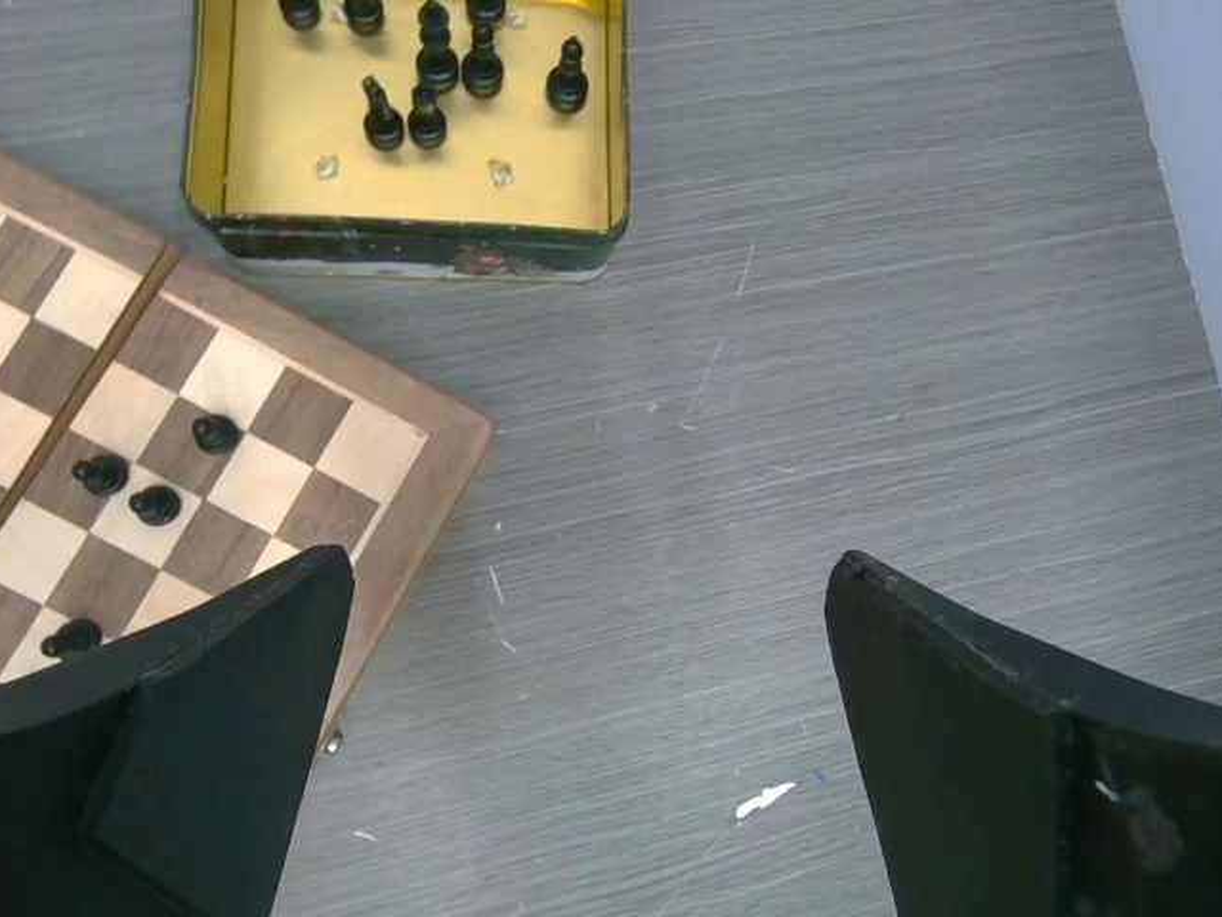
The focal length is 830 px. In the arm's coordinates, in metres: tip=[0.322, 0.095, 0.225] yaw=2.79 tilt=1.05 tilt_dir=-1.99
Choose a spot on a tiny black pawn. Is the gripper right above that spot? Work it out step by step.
Tiny black pawn: pixel (564, 85)
Going straight down, the gripper lands at: (529, 593)
Offset right in the image ≈ 0.012 m
Offset up in the image ≈ 0.229 m
Image right, in the arm's axes = (cos(yaw), sin(yaw)) = (cos(2.79), sin(2.79)) = (-0.939, 0.344)
Image up, in the arm's axes = (-sin(yaw), cos(yaw)) = (-0.344, -0.939)
Move = offset right × image right + offset up × image up = 0.012 × (-0.939, 0.344) + 0.229 × (-0.344, -0.939) = (-0.090, -0.211) m
Target = tip + move = (0.322, 0.095) + (-0.090, -0.211) = (0.232, -0.116) m
Distance to move = √((-0.090)² + (-0.211)²) = 0.229 m
Lined up (within 0.02 m)? 0.229 ≥ 0.02, so no
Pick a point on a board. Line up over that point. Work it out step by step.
Board: pixel (75, 335)
Going straight down, the gripper lands at: (529, 593)
Offset right in the image ≈ -0.178 m
Offset up in the image ≈ 0.097 m
Image right, in the arm's axes = (cos(yaw), sin(yaw)) = (cos(2.79), sin(2.79)) = (-0.939, 0.344)
Image up, in the arm's axes = (-sin(yaw), cos(yaw)) = (-0.344, -0.939)
Move = offset right × image right + offset up × image up = -0.178 × (-0.939, 0.344) + 0.097 × (-0.344, -0.939) = (0.134, -0.152) m
Target = tip + move = (0.322, 0.095) + (0.134, -0.152) = (0.456, -0.057) m
Distance to move = √(0.134² + (-0.152)²) = 0.203 m
Already lined up (within 0.02 m)? 0.203 ≥ 0.02, so no
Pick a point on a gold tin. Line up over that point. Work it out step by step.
Gold tin: pixel (272, 190)
Going straight down, the gripper lands at: (529, 593)
Offset right in the image ≈ -0.116 m
Offset up in the image ≈ 0.174 m
Image right, in the arm's axes = (cos(yaw), sin(yaw)) = (cos(2.79), sin(2.79)) = (-0.939, 0.344)
Image up, in the arm's axes = (-sin(yaw), cos(yaw)) = (-0.344, -0.939)
Move = offset right × image right + offset up × image up = -0.116 × (-0.939, 0.344) + 0.174 × (-0.344, -0.939) = (0.049, -0.203) m
Target = tip + move = (0.322, 0.095) + (0.049, -0.203) = (0.371, -0.108) m
Distance to move = √(0.049² + (-0.203)²) = 0.209 m
Already lined up (within 0.02 m)? 0.209 ≥ 0.02, so no
